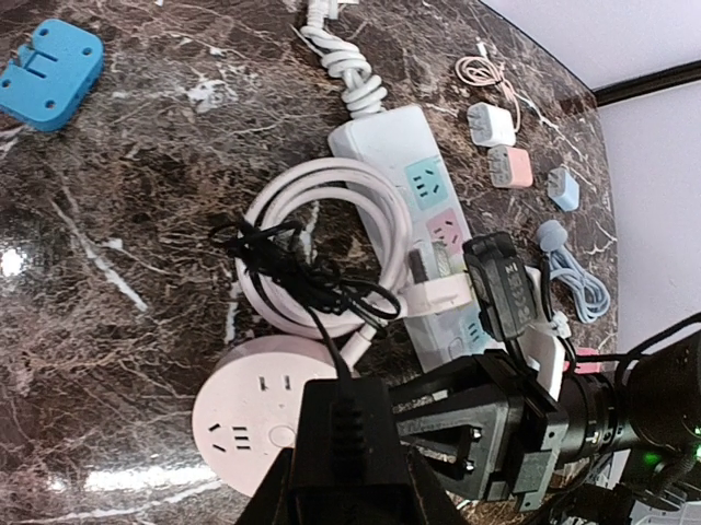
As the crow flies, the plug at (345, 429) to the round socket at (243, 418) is 4in.
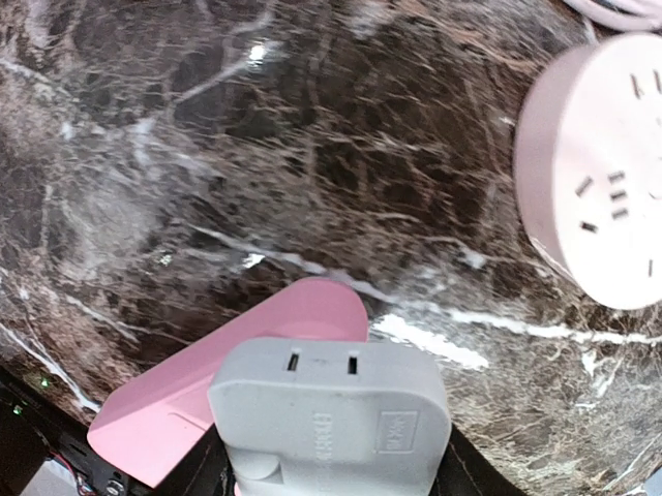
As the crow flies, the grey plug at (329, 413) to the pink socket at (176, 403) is 2in.
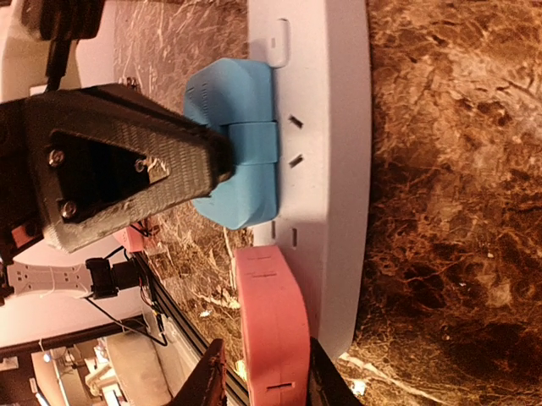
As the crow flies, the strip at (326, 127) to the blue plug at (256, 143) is 1in.
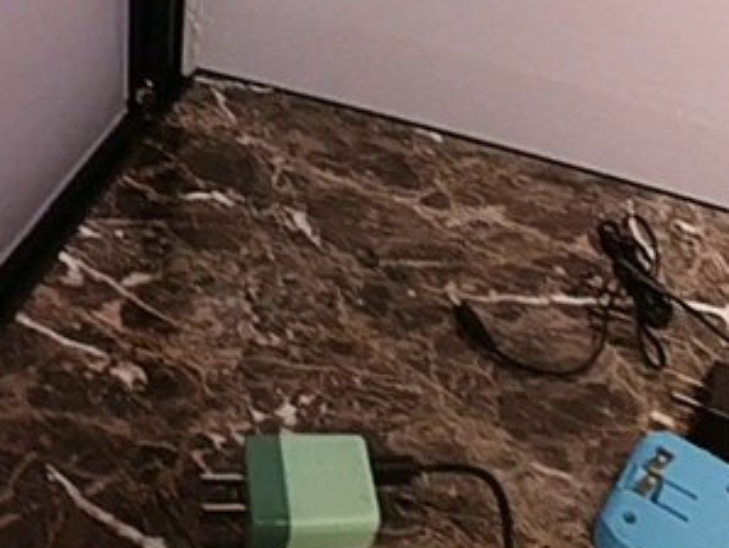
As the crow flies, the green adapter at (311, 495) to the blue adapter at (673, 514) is 6in.
